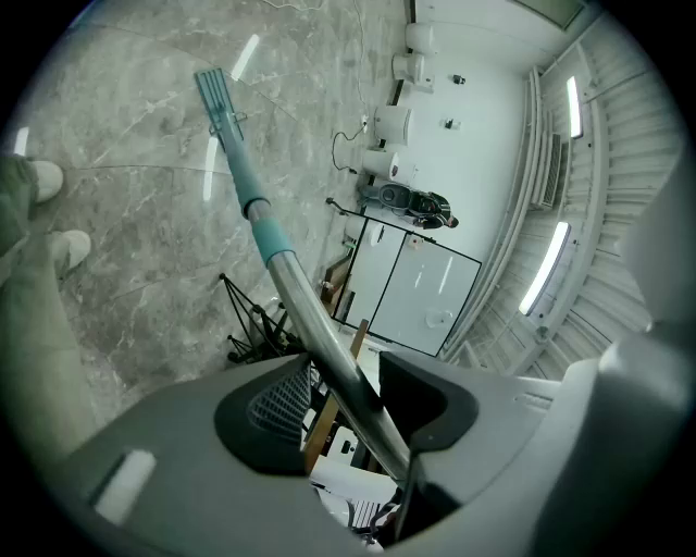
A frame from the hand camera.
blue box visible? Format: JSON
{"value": false}
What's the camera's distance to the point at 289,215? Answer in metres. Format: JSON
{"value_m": 1.07}
